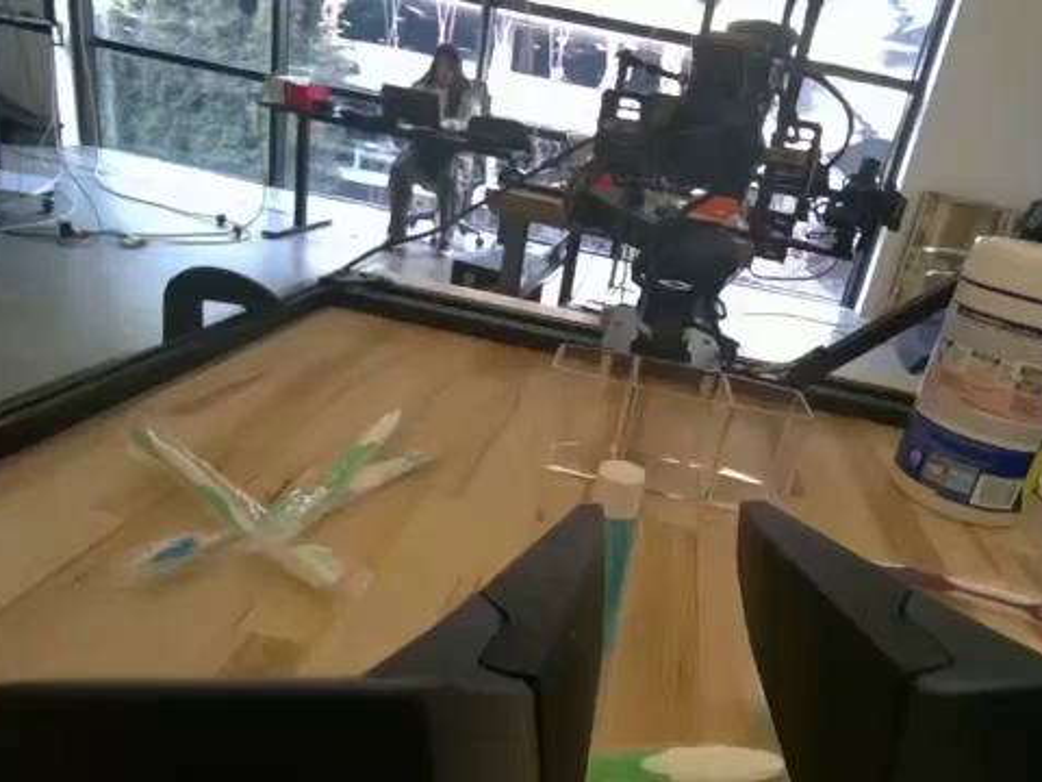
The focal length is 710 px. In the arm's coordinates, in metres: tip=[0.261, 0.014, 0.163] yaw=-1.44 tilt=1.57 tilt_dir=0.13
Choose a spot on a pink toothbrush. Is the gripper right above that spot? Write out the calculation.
Pink toothbrush: pixel (980, 591)
Where the gripper would land: below the picture
Offset right in the picture ≈ 0.258 m
Offset up in the picture ≈ 0.281 m
Picture right, in the arm's axes = (cos(yaw), sin(yaw)) = (cos(-1.44), sin(-1.44)) = (0.130, -0.991)
Picture up, in the arm's axes = (-sin(yaw), cos(yaw)) = (0.991, 0.130)
Move = offset right · picture right + offset up · picture up = 0.258 · (0.130, -0.991) + 0.281 · (0.991, 0.130) = (0.312, -0.219) m
New position = tip + move = (0.261, 0.014) + (0.312, -0.219) = (0.573, -0.205) m
Length of the move = √(0.312² + (-0.219)²) = 0.381 m
Lined up (within 0.02 m)? 0.381 ≥ 0.02, so no
